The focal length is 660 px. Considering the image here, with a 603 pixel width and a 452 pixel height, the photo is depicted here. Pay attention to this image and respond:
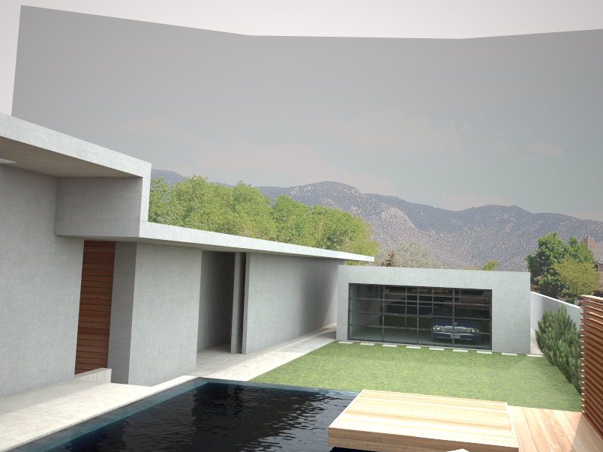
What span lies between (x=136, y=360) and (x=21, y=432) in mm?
5545

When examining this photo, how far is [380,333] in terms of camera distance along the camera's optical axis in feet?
81.4

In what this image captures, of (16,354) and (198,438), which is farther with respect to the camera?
(16,354)

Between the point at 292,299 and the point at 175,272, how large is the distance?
10.3m

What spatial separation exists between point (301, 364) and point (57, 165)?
10742 millimetres

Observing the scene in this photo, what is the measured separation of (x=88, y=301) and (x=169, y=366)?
2.41 m

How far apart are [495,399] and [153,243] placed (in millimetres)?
7880

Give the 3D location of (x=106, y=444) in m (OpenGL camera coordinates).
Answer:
(-2.14, -2.39, -7.35)

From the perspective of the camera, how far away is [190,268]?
15.6 m

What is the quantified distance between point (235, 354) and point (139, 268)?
276 inches

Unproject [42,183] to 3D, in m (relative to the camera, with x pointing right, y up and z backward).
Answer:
(-3.98, 0.65, -10.03)

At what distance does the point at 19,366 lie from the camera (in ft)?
31.8

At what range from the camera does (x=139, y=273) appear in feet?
43.1

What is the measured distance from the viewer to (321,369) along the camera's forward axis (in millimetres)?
17508

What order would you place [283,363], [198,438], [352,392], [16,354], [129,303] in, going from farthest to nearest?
[283,363]
[129,303]
[352,392]
[16,354]
[198,438]

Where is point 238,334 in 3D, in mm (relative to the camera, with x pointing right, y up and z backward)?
(-1885, -3255, -20041)

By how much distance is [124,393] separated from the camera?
10083mm

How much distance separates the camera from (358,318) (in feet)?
82.1

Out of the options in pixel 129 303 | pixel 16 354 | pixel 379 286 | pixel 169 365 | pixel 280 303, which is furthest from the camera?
pixel 379 286

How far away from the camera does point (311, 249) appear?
21.0 metres

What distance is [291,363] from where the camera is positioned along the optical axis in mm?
18213

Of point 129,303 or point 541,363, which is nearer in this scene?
point 129,303

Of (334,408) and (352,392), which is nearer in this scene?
(334,408)
